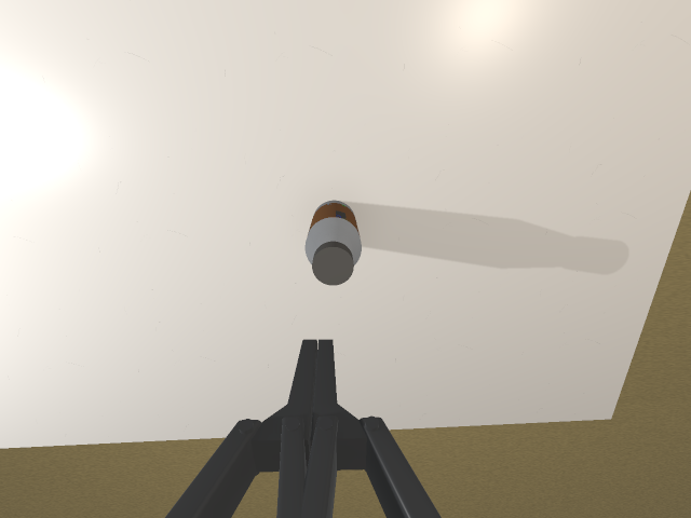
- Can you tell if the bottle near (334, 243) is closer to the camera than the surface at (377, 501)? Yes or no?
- yes
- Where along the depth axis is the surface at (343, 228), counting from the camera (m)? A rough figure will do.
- The camera's distance to the surface at (343, 228) comes out to 0.25 m.
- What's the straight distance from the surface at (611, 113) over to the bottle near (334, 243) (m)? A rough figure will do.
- A straight line from the surface at (611, 113) to the bottle near (334, 243) would be 0.32 m long.
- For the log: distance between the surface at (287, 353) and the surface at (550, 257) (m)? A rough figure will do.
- As the crow flies, the surface at (287, 353) to the surface at (550, 257) is 0.34 m.
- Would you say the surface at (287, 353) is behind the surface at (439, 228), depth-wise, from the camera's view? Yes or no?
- yes
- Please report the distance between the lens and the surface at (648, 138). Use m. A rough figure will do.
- The z-distance from the camera to the surface at (648, 138) is 0.33 m.
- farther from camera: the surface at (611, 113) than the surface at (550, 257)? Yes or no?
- no
